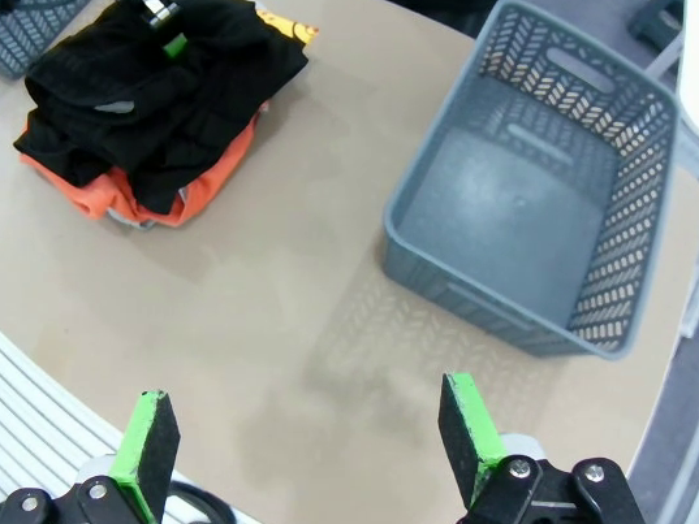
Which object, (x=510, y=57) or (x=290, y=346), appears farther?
(x=510, y=57)

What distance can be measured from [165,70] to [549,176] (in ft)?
1.346

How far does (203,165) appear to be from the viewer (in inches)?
16.93

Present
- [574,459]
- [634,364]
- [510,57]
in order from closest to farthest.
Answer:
[574,459] < [634,364] < [510,57]

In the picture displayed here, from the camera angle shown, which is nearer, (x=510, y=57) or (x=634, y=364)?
(x=634, y=364)

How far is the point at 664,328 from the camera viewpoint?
0.458 meters

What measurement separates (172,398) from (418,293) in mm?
256

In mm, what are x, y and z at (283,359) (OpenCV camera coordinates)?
(-62, 91, 433)

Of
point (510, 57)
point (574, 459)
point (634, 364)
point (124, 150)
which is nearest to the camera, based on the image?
point (124, 150)

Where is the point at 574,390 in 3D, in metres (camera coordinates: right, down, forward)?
(0.232, 0.130, 0.437)

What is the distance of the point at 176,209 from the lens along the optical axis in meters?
0.436

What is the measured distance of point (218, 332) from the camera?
0.437 m

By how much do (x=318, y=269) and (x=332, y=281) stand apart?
0.018 metres

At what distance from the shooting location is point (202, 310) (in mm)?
442

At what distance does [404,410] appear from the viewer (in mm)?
426

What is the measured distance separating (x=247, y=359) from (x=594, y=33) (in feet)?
6.738

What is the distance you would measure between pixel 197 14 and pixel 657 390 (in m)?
0.624

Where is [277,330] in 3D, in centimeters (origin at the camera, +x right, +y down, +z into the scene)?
(-6.7, 6.5, 44.1)

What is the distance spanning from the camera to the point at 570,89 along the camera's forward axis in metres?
0.474

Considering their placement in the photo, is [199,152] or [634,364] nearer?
[199,152]

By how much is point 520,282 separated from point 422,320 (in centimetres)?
11.0

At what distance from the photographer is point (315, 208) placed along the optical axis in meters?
0.475

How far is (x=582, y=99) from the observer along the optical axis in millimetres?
477
